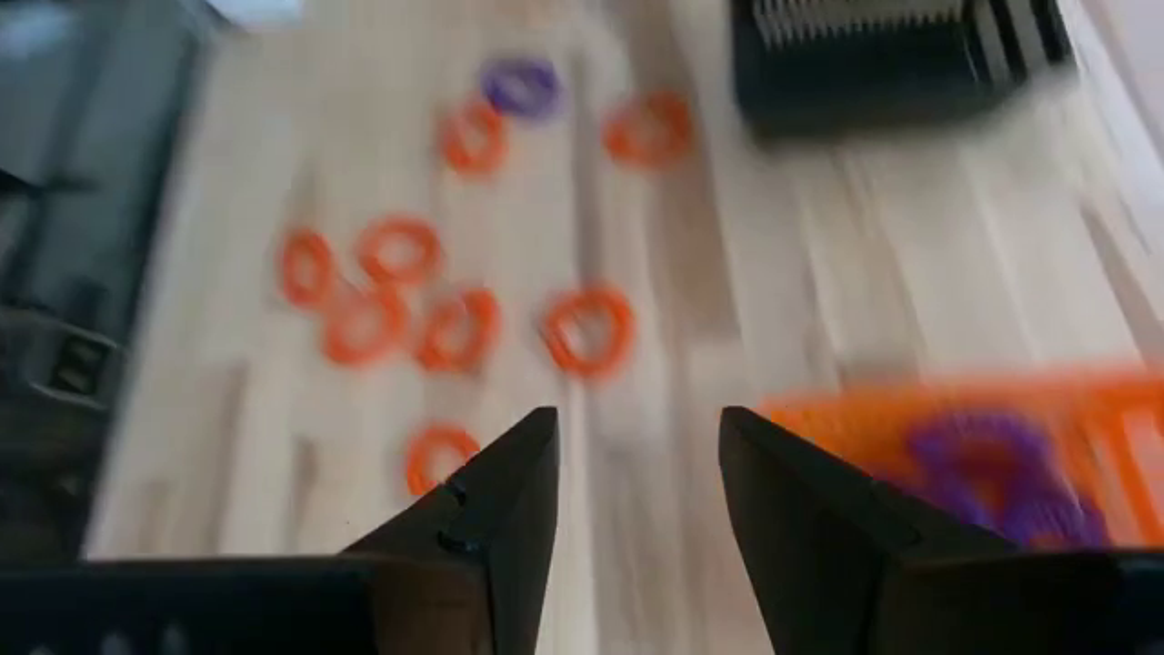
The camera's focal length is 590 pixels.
Dragging the orange basket at <1093, 408> to the left in the image: away from the centre or toward the centre?
Answer:
Toward the centre.
Would a gripper starting at the left edge of the image have more or less risk of hitting the orange basket at <1093, 408> than one at the right edge?
Answer:
Less.
